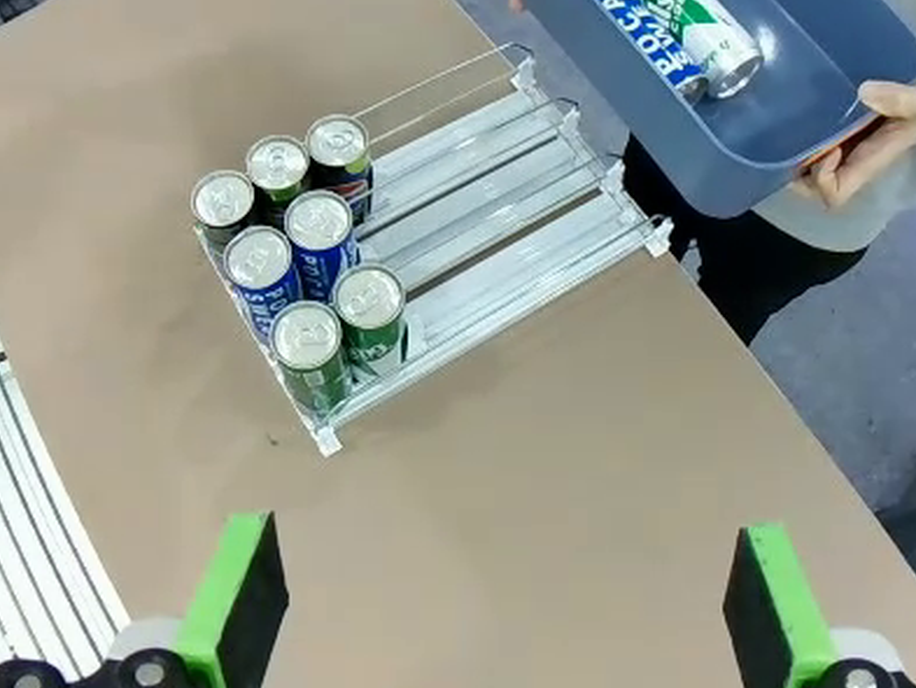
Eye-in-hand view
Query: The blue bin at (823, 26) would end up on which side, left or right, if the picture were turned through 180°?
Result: left
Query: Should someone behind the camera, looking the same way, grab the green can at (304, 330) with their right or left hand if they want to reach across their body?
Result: right
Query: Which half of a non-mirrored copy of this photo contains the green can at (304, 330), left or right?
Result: left
